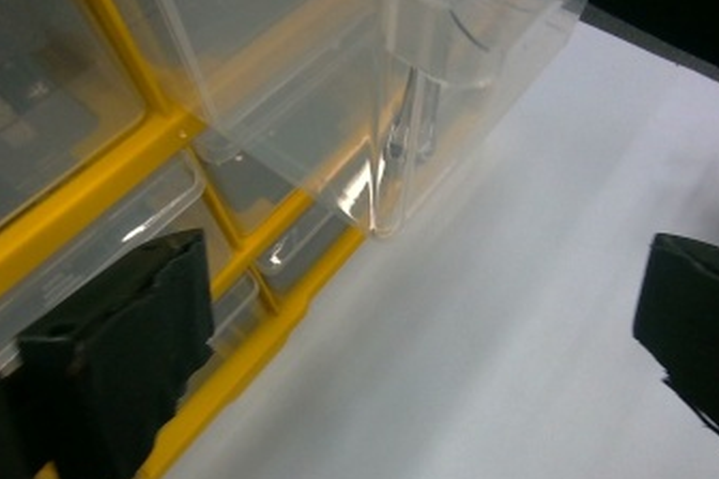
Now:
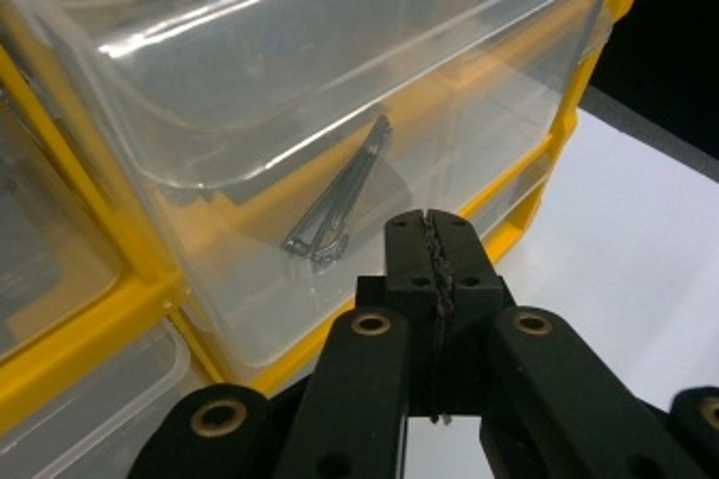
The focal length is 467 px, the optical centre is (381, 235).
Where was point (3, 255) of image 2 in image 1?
[68, 83]
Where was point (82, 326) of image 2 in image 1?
[124, 149]
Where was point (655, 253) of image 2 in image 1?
[598, 123]
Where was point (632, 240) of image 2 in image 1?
[577, 114]
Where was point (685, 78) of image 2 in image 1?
out of view
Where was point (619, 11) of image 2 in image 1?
out of view
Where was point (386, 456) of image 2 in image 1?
on the gripper
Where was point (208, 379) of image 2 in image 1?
[218, 220]
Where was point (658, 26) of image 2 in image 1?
out of view
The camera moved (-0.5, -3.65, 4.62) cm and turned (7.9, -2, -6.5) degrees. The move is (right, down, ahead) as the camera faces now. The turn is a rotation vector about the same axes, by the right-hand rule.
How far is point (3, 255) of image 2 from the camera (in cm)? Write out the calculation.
In image 1: (68, 83)
Lens distortion: small
Without the rotation = (68, 83) rotated by (-7.9, 2, 6.5) degrees = (117, 123)
Disparity in y = 123 − 255 = -132 px
Pixels from centre = 123 − 235 = -112 px
Depth = (focal length × move down − pixels from centre × move ahead) / disparity = (467 × (-3.65) − (-112) × 4.62) / (-132) = (-1704.55 − (-517.44)) / (-132) = -1187.11 / (-132) = 9.0 cm
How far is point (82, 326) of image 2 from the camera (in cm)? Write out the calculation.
In image 1: (124, 149)
Lens distortion: small
Without the rotation = (124, 149) rotated by (-7.9, 2, 6.5) degrees = (157, 189)
Disparity in y = 189 − 326 = -137 px
Pixels from centre = 189 − 235 = -46 px
Depth = (focal length × move down − pixels from centre × move ahead) / disparity = (467 × (-3.65) − (-46) × 4.62) / (-137) = (-1704.55 − (-212.52)) / (-137) = -1492.03 / (-137) = 10.9 cm
